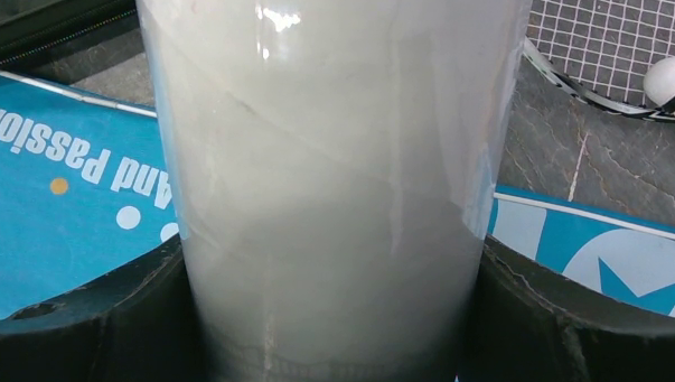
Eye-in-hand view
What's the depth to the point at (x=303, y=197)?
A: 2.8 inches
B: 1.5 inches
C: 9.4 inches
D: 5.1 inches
A
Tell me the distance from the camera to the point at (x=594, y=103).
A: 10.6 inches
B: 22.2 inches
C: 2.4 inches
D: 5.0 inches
A
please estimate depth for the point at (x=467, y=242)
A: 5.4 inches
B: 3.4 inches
B
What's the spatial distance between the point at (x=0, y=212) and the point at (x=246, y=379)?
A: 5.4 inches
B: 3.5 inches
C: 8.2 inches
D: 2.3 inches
C
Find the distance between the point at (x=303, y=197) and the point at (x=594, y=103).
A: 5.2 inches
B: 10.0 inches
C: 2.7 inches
B
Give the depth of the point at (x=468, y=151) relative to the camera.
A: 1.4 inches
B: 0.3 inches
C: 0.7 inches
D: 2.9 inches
D
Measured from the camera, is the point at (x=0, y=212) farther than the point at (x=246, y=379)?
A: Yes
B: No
A
